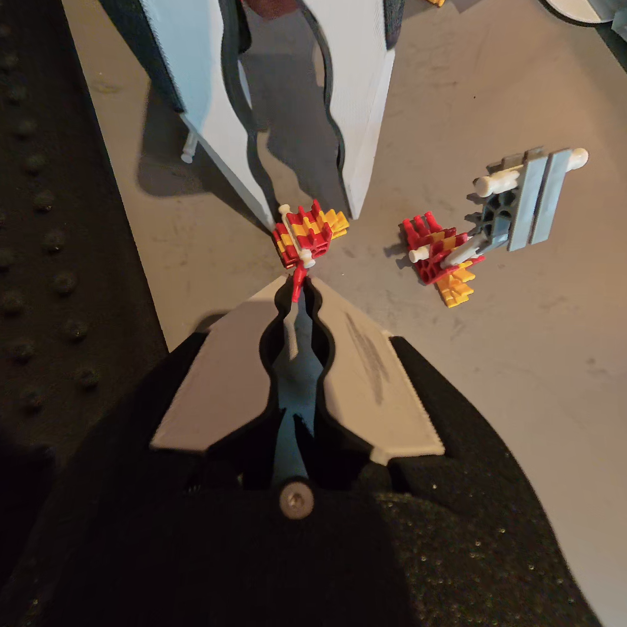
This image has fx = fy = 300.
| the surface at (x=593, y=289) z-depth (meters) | 0.163 |
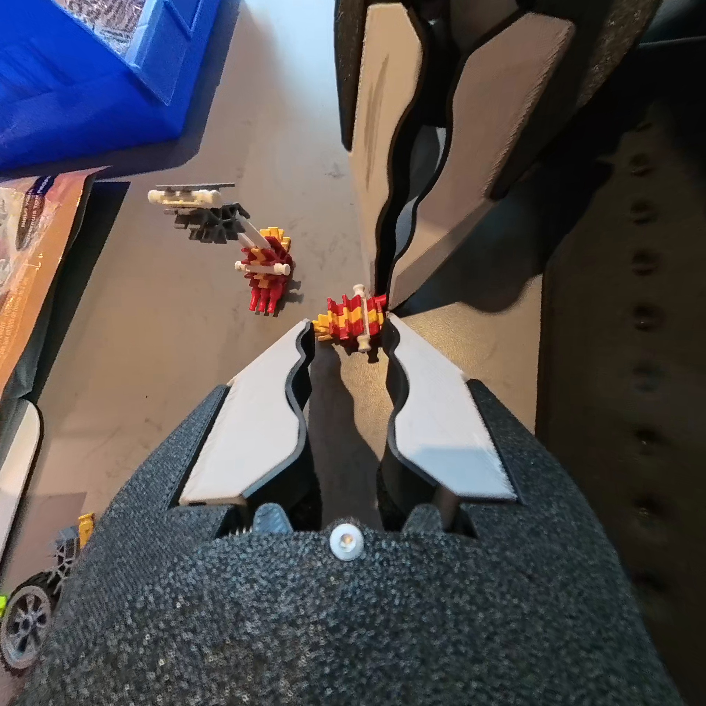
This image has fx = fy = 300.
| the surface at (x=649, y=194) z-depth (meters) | 0.116 |
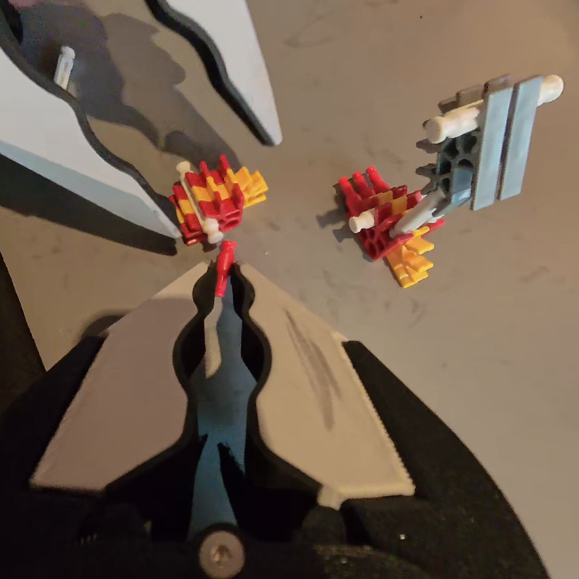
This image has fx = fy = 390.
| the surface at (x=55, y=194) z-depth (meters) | 0.149 |
